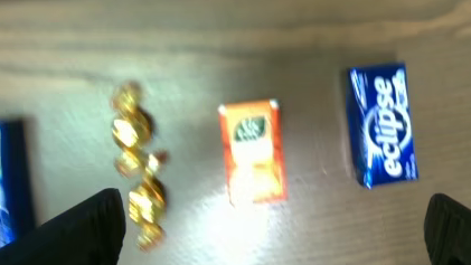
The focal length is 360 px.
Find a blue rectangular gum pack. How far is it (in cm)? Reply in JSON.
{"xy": [384, 125], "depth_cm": 23.3}
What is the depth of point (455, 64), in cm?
26.5
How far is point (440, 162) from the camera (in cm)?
26.2
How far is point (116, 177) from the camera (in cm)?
23.7
